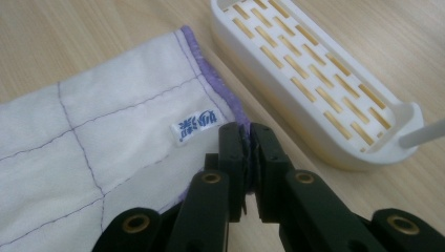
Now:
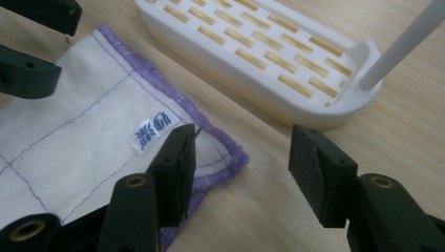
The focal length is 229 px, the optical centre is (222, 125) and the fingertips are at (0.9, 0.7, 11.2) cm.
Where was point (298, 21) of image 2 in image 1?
[352, 66]
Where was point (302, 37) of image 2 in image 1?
[353, 82]
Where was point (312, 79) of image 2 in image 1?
[353, 123]
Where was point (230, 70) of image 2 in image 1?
[283, 95]
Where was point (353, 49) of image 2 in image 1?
[397, 106]
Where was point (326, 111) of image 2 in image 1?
[364, 157]
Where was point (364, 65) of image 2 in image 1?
[407, 125]
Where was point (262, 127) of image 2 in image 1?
[297, 153]
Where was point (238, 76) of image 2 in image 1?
[290, 102]
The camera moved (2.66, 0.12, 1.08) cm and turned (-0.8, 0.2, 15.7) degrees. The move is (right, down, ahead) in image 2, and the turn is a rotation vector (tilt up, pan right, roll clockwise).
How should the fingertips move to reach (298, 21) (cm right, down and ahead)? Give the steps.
Same point in image 1: (352, 66)
Lens distortion: small
With the camera's turn undone = (352, 66) rotated by (0.8, -0.2, -15.7) degrees = (330, 30)
Shift in x = 330 - 298 = 32 px
Pixels from centre = 330 - 222 = 108 px
Depth = (focal length × move right - pixels from centre × move ahead) / shift = (229 × 2.66 - 108 × 1.08) / 32 = (609.14 - 116.64) / 32 = 492.5 / 32 = 15.4 cm
Right of the camera = (x - centre x) × depth / focal length = (298 - 222) × 15.4 / 229 = 5.1 cm
Down from the camera = (y - centre y) × depth / focal length = (21 - 125) × 15.4 / 229 = -7.0 cm
Offset = (right, down, depth) - fingertips = (5.1, -7.0, 15.4) - (0.9, 0.7, 11.2) = (4.2, -7.7, 4.2) cm
Between the fingers? no
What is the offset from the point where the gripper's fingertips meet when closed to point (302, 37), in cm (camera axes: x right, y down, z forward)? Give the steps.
Same point in image 1: (353, 82)
Lens distortion: small
With the camera's turn undone = (353, 82) rotated by (0.8, -0.2, -15.7) degrees = (335, 45)
Shift in x = 335 - 302 = 33 px
Pixels from centre = 335 - 222 = 113 px
Depth = (focal length × move right - pixels from centre × move ahead) / shift = (229 × 2.66 - 113 × 1.08) / 33 = (609.14 - 122.04) / 33 = 487.1 / 33 = 14.8 cm
Right of the camera ≈ 5.3 cm
Down from the camera ≈ -5.8 cm
Offset = (right, down, depth) - fingertips = (5.3, -5.8, 14.8) - (0.9, 0.7, 11.2) = (4.4, -6.5, 3.6) cm
Between the fingers? no
